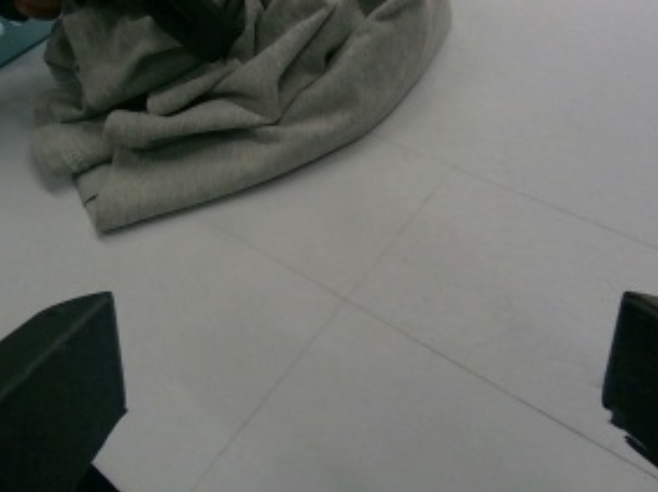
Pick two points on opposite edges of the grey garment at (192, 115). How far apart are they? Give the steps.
Physical size ~ 19.2 cm
Edges: (38, 115), (383, 115)
Size in pixels = 383 - 38 = 345 px
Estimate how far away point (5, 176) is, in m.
0.283
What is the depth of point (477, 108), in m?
0.272
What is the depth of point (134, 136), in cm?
24.4
